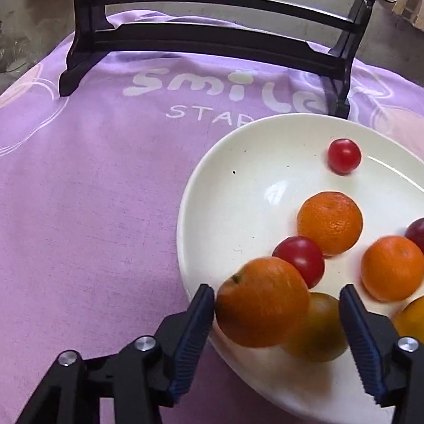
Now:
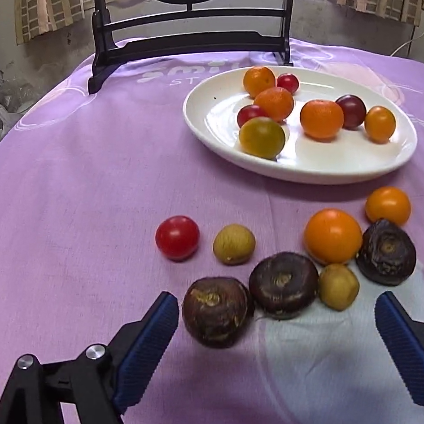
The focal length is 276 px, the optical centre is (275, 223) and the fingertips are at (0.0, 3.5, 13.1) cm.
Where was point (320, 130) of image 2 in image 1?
[389, 295]
